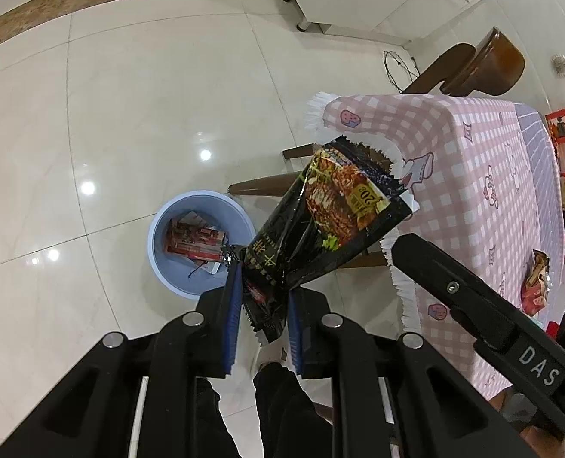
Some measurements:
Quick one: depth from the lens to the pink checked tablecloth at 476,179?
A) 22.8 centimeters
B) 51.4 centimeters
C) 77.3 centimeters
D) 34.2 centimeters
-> A
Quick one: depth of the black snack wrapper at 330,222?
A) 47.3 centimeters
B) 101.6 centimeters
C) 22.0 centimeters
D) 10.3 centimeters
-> D
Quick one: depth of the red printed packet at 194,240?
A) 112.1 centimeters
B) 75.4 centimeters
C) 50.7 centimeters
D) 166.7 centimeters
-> B
